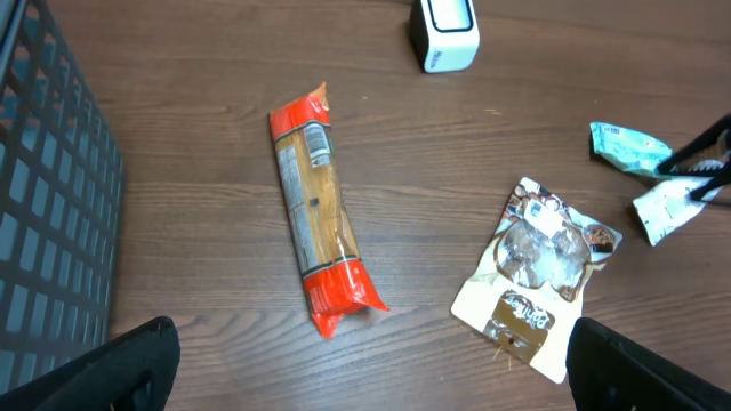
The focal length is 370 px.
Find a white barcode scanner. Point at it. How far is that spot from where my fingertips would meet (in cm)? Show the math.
Where the fingertips would meet: at (363, 337), depth ≈ 9.5 cm
White barcode scanner: at (446, 34), depth ≈ 56.4 cm
Ahead = object depth − fingertip depth = 56.4 − 9.5 = 46.9 cm
Right of the fingertips ≈ 12.2 cm
Down from the fingertips ≈ -29.6 cm
Distance = √(ahead² + right² + down²) = √(46.9² + 12.2² + (-29.6)²) = 56.8 cm
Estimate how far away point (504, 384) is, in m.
0.430
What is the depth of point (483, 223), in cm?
51.4
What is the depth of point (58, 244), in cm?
26.9
